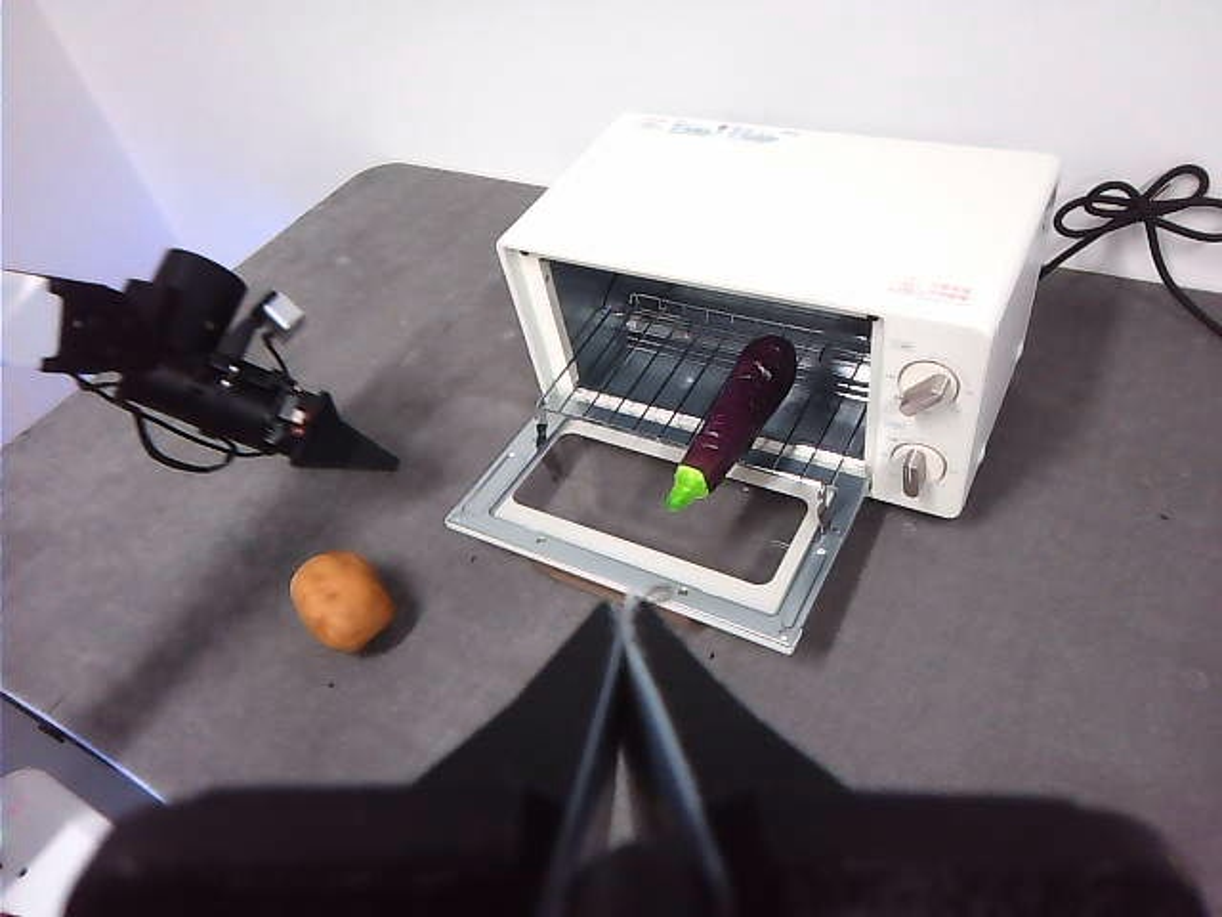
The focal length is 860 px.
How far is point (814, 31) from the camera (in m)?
0.81
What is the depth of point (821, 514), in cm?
62.8
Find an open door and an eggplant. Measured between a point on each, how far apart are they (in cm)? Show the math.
Open door: pixel (652, 520), depth ≈ 70.2 cm
Eggplant: pixel (732, 415), depth ≈ 61.5 cm
Offset in the image plane ≈ 9.9 cm
Depth offset = 70.2 - 61.5 = 8.7 cm
Straight-line distance = √(offset in the image plane² + depth offset²) = √(9.9² + 8.7²) = 13.2 cm
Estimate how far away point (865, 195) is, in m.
0.61
